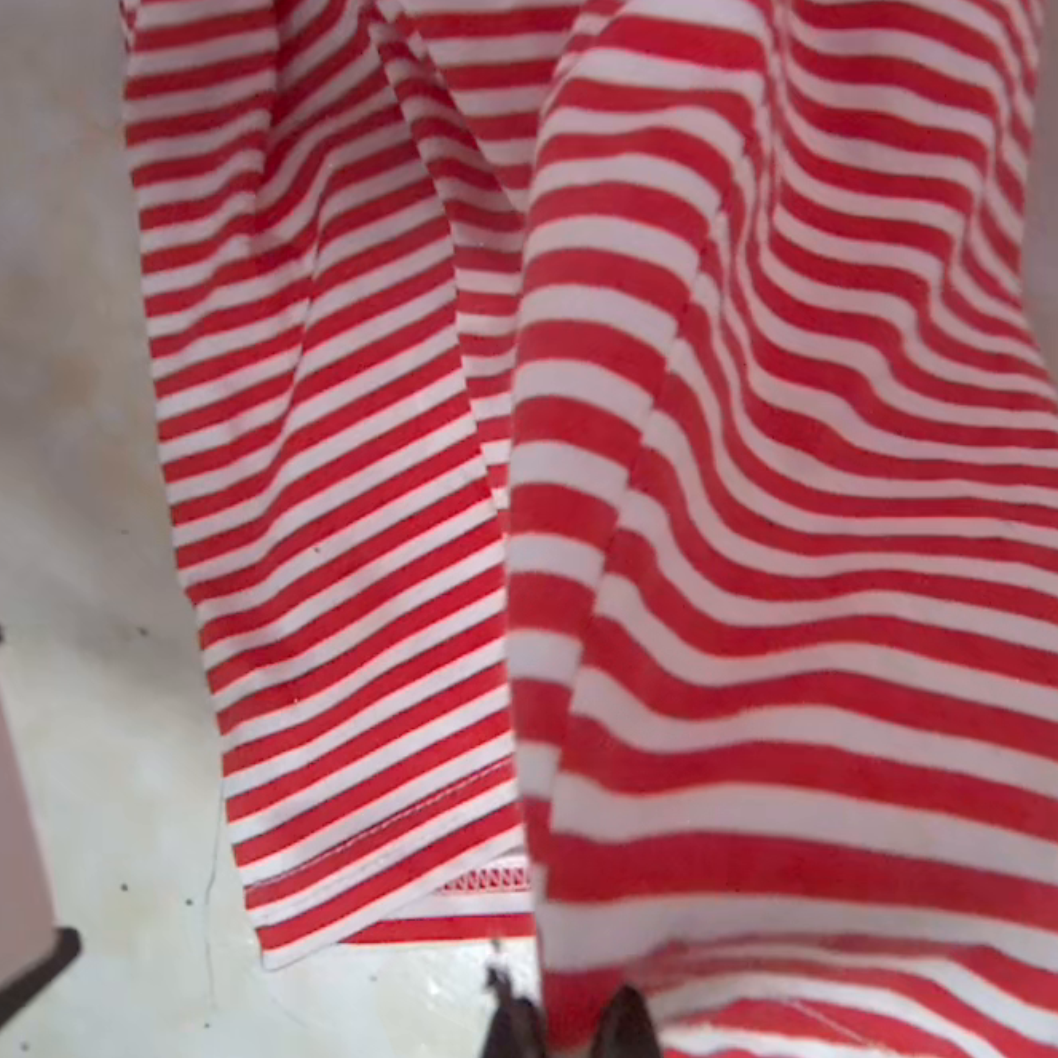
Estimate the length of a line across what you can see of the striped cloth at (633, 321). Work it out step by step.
True span ≈ 19.5 cm
Endpoints: (161, 414), (1022, 246)
Span in pixels = √((1022 − 161)² + (414 − 246)²) = 877 px
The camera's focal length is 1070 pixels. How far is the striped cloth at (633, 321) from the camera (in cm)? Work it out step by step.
Distance = focal length × true span ÷ span in pixels = 1070 × 19.5 ÷ 877 = 23.8 cm
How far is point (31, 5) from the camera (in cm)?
27.5
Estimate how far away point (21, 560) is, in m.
0.273
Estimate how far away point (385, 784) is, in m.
0.245
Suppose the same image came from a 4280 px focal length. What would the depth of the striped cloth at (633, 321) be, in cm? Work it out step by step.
Distance = focal length × true span ÷ span in pixels = 4280 × 19.5 ÷ 877 = 95.2 cm
